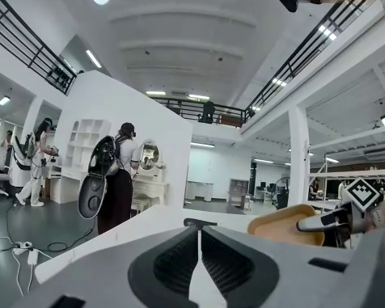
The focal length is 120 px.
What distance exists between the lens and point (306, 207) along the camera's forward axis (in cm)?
19.9

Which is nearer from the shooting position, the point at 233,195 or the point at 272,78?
the point at 272,78

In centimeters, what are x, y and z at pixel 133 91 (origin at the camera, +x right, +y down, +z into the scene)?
(-139.1, -148.4, 261.1)

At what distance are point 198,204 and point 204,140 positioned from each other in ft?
8.215

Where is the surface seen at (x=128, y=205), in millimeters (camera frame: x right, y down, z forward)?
(-730, 568, 1211)

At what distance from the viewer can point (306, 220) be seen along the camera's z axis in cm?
16.3

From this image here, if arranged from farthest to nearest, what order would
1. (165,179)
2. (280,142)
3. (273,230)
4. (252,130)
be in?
1. (280,142)
2. (252,130)
3. (165,179)
4. (273,230)

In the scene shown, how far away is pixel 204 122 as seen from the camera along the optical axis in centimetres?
405.2

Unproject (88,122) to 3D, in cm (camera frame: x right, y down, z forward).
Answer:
(-227.5, -74.2, 223.1)

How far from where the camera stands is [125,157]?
1.307 metres

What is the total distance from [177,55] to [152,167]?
17.223 ft

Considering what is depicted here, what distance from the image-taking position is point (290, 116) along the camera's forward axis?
1774 mm

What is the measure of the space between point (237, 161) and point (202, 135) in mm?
2037

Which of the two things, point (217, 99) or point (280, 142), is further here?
point (217, 99)

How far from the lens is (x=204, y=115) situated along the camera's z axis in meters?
4.390

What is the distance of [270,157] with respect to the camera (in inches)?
196.06

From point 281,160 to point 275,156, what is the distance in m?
0.347

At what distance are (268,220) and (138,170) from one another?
237.4 cm

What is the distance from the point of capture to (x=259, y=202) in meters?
4.956

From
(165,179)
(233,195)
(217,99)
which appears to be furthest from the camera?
(217,99)

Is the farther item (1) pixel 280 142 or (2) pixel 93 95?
(1) pixel 280 142

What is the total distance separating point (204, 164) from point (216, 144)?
3.256 feet

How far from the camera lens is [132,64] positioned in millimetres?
5144
